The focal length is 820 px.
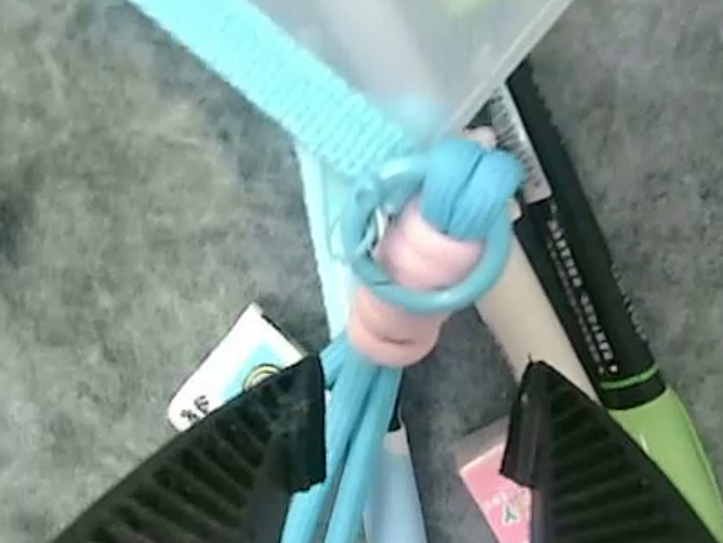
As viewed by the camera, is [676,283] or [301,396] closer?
[301,396]

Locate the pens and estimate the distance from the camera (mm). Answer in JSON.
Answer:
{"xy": [592, 310], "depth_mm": 146}

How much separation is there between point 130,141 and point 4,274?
1.39 inches

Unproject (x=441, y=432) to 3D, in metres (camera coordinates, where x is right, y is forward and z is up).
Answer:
(0.015, 0.159, -0.031)

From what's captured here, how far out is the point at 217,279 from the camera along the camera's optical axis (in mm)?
157

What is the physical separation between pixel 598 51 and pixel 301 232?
0.064 meters

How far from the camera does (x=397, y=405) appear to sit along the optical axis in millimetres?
154

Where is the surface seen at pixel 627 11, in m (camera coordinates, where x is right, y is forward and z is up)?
(0.049, 0.149, 0.048)

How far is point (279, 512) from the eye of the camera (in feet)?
0.365

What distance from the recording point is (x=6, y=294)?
16.0cm

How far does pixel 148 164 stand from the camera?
0.507 feet

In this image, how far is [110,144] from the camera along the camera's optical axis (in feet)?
0.507

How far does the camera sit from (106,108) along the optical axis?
0.154 m

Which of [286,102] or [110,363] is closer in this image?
[286,102]

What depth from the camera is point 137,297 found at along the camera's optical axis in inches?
6.22

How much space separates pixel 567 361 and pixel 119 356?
0.278 feet

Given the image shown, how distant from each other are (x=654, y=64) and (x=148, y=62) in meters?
0.093
